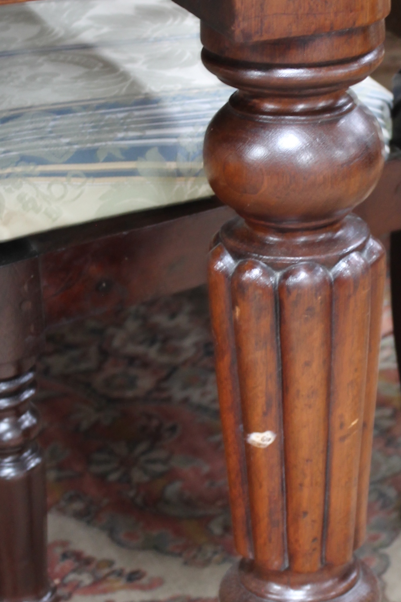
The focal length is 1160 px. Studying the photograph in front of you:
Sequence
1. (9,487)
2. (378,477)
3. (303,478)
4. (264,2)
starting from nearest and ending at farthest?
(264,2) → (303,478) → (9,487) → (378,477)

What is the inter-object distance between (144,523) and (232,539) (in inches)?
4.3

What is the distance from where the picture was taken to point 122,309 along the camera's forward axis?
1.94 meters

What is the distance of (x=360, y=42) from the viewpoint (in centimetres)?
68

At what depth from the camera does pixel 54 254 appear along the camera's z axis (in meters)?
0.86

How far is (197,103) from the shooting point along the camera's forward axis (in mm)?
921

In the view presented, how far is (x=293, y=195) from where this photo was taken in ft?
2.27

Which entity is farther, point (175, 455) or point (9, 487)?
point (175, 455)

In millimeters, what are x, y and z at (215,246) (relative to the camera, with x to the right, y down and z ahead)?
(10, -36, 767)

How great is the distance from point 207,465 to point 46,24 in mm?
630

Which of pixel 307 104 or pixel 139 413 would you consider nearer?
pixel 307 104

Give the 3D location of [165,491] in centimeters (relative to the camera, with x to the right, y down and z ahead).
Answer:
(-4, 23, 143)

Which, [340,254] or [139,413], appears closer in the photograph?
[340,254]

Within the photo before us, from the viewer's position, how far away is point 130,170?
882 mm

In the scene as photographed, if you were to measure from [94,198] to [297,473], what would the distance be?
26cm

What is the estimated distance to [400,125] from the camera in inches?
39.3

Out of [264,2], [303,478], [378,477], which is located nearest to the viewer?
[264,2]

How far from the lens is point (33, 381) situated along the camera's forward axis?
2.99ft

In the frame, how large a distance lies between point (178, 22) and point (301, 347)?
0.44 metres

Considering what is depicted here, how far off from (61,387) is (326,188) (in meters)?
1.05

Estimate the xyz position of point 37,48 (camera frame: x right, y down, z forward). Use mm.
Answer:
(-143, -221, 1021)

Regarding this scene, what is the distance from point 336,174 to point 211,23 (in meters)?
0.12

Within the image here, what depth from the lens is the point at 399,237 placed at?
106 cm
